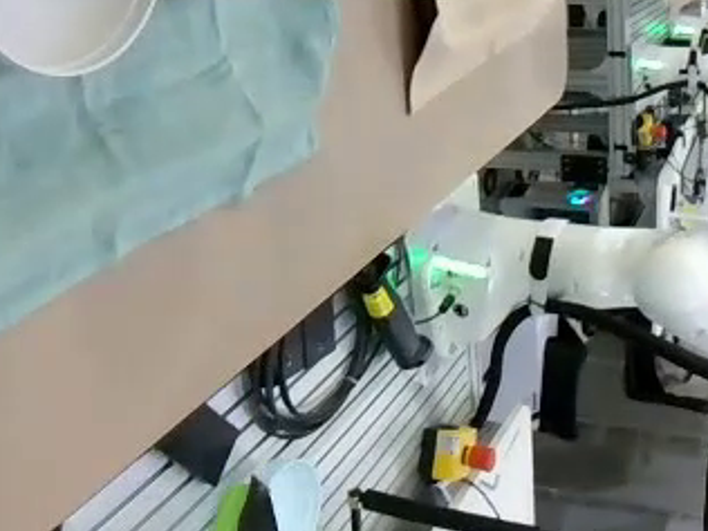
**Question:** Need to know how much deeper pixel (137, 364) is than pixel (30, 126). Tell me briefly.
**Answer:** Estimated 4.9in.

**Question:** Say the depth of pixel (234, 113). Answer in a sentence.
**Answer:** It's about 20.5in away.

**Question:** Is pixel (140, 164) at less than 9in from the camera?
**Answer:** no

